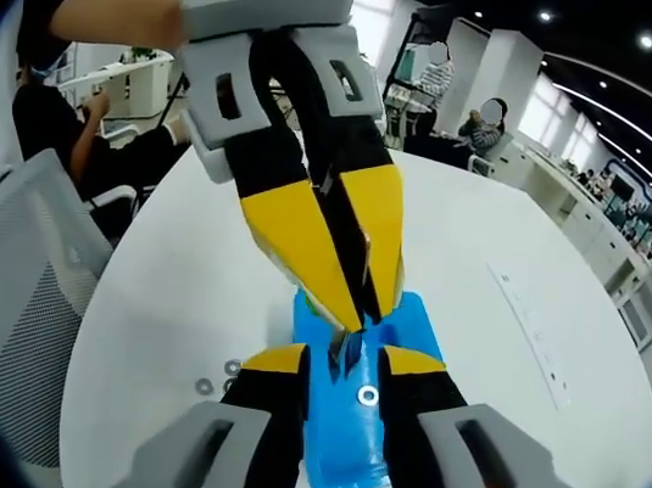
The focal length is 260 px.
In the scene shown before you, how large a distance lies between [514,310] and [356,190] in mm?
397

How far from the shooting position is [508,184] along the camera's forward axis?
2489 mm

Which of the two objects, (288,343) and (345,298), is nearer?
(345,298)

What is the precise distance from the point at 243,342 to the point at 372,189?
0.203 m

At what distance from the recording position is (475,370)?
0.776ft

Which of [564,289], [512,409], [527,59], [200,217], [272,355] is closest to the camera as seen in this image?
[272,355]

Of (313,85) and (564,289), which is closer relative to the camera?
(313,85)

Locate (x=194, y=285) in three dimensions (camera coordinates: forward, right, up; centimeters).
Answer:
(25.1, -14.3, -4.6)

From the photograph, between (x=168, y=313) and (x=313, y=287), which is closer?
(x=313, y=287)

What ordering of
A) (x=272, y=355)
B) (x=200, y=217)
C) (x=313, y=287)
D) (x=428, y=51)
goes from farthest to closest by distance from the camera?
1. (x=428, y=51)
2. (x=200, y=217)
3. (x=272, y=355)
4. (x=313, y=287)

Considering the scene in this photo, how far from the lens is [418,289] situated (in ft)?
1.048

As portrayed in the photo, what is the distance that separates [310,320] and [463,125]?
2.172 meters

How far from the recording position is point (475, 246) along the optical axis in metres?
0.427

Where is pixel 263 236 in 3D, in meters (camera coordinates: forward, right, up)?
(0.068, -0.017, 0.002)

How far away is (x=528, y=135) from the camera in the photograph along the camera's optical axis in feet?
11.841

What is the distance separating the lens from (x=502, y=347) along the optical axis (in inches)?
10.42

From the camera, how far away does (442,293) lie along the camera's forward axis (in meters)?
0.322

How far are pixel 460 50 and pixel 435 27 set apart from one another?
3083mm

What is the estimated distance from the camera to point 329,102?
8.2 centimetres

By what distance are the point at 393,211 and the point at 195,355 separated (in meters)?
0.216

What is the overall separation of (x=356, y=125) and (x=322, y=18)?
0.064 meters

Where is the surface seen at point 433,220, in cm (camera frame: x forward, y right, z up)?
(45.5, 20.2, 4.3)

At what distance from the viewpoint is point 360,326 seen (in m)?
0.071
